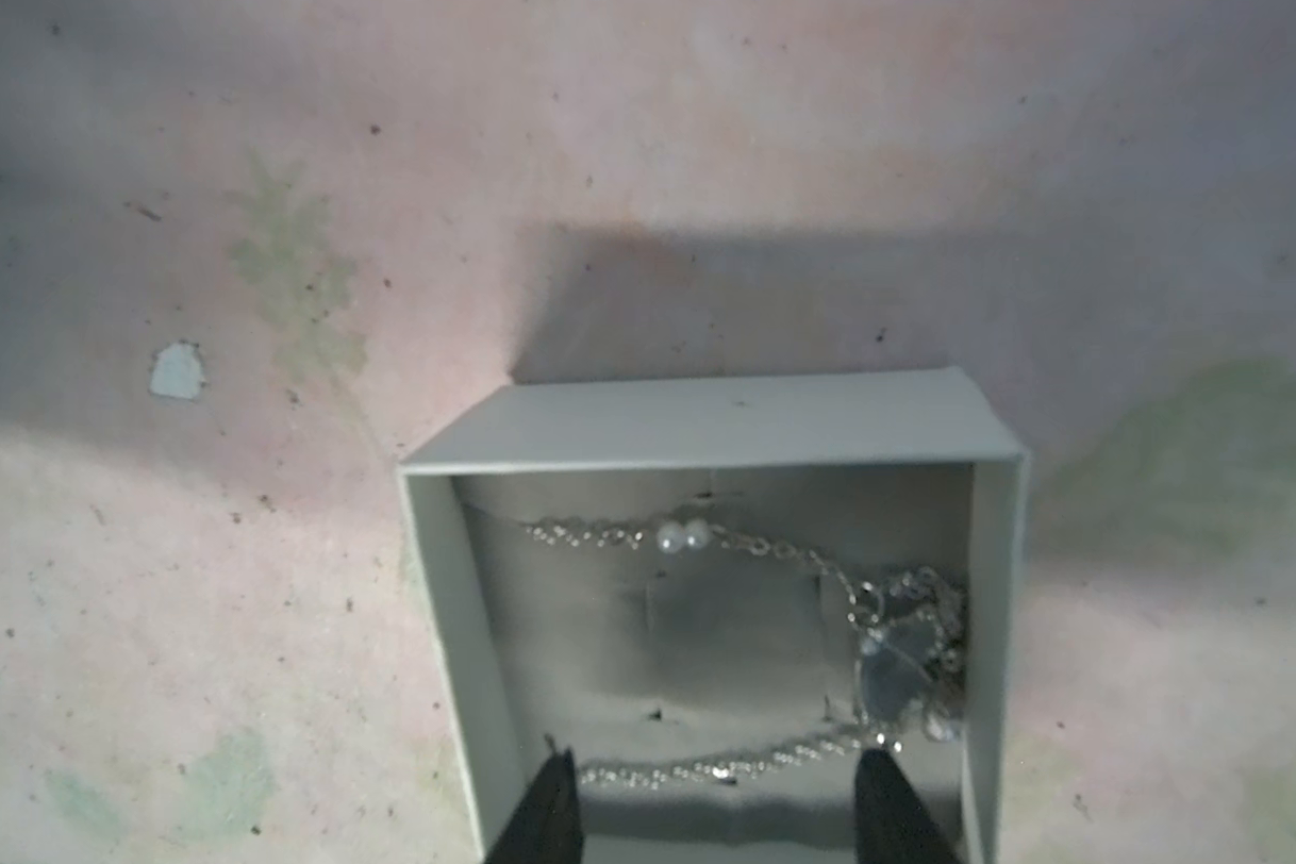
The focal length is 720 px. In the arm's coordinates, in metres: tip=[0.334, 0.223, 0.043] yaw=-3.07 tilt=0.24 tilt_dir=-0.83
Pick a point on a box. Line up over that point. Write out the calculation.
Box: pixel (624, 653)
Going straight down, the gripper lands at: (731, 646)
Error right in the picture ≈ -0.018 m
Error up in the picture ≈ -0.003 m
Picture right, in the arm's axes = (cos(yaw), sin(yaw)) = (cos(-3.07), sin(-3.07)) = (-0.997, -0.072)
Picture up, in the arm's axes = (-sin(yaw), cos(yaw)) = (0.072, -0.997)
Move = error right × picture right + error up × picture up = -0.018 × (-0.997, -0.072) + (-0.003) × (0.072, -0.997) = (0.018, 0.004) m
Target = tip + move = (0.334, 0.223) + (0.018, 0.004) = (0.352, 0.227) m
Distance to move = √(0.018² + 0.004²) = 0.018 m
Lined up to begin with (within 0.02 m)? 0.018 < 0.02, so yes
